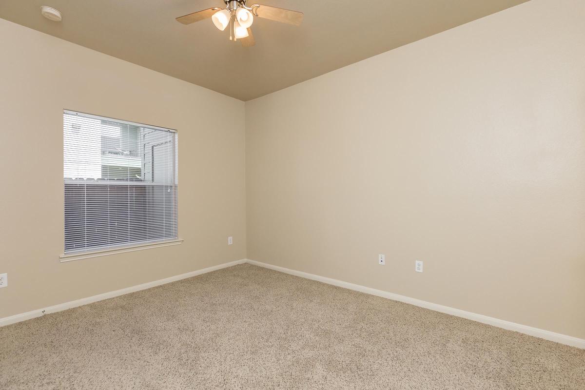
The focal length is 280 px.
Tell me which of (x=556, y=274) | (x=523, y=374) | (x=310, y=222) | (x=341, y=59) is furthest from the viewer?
(x=310, y=222)

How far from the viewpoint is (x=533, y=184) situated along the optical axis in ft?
7.25

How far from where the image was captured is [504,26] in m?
2.30

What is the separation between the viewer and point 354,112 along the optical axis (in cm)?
325

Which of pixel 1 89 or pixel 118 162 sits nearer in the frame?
pixel 1 89

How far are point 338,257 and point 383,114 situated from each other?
5.66 ft

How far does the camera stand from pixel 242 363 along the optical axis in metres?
1.85

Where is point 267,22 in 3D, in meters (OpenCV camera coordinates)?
(-0.22, -1.49, 2.42)

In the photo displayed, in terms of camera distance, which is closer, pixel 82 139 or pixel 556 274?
pixel 556 274

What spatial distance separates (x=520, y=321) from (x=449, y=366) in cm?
96

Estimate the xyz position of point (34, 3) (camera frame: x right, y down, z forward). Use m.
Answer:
(-2.01, -1.50, 2.19)

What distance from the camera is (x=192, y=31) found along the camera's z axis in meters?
2.57

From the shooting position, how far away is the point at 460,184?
2.55 m

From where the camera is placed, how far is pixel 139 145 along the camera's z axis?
3.32m

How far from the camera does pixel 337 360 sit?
6.21 feet

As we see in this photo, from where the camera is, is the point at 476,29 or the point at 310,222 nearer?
the point at 476,29

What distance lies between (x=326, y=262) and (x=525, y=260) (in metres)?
1.95

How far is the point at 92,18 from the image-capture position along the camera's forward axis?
2.38 meters

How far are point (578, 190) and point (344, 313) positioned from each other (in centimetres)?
205

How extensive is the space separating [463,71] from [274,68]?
196 cm

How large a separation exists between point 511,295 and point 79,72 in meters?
4.47

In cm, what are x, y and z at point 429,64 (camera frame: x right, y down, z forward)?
(132, -125, 270)

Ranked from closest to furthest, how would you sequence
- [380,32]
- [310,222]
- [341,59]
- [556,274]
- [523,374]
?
[523,374] < [556,274] < [380,32] < [341,59] < [310,222]
